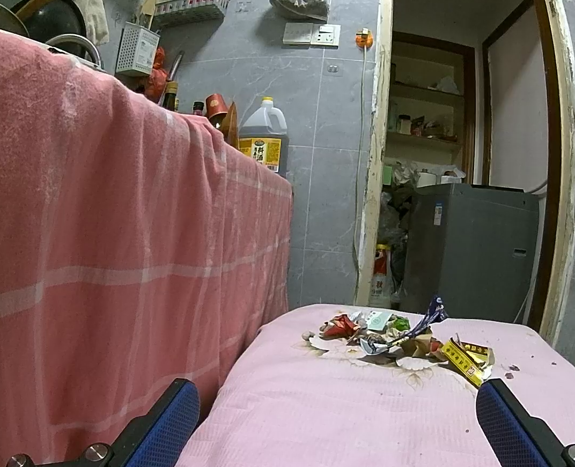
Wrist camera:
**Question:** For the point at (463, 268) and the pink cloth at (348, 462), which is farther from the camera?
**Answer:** The point at (463, 268).

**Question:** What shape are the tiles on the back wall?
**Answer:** Rectangular

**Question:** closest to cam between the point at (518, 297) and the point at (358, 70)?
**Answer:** The point at (358, 70).

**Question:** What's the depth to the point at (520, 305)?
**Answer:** 118.1 centimetres.

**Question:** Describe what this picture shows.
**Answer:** A gripper's view over a table covered in pale pink cloth with a pile of small packets and wrappers on it, beside a darker pink cloth hanging on the left, with a grey tiled wall and a doorway behind.

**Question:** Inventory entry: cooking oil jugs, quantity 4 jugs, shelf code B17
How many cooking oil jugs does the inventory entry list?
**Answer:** The entry lists 4 jugs.

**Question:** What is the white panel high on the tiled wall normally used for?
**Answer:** It is normally used for switching electrical power and plugging in appliances.

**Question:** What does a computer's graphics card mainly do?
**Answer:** It mainly processes and produces the images shown on the screen.

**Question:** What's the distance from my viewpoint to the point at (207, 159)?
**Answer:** 27.9 centimetres.

